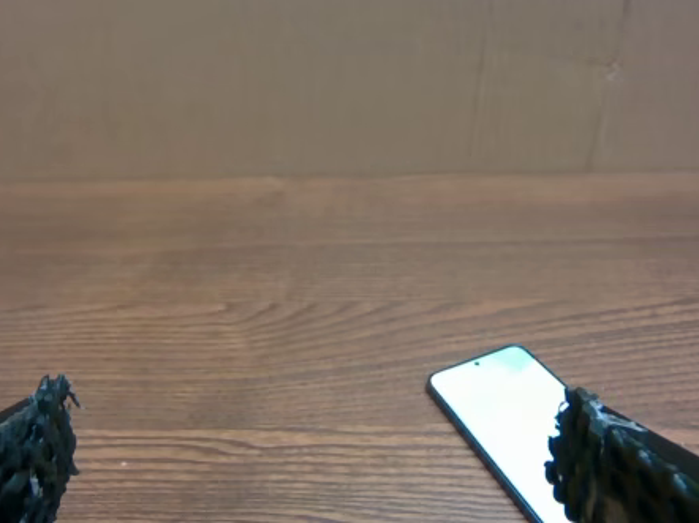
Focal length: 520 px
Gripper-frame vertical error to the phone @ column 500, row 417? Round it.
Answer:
Down by 15 cm.
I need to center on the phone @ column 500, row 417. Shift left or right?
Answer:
Right.
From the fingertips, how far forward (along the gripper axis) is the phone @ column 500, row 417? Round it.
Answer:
15 cm.
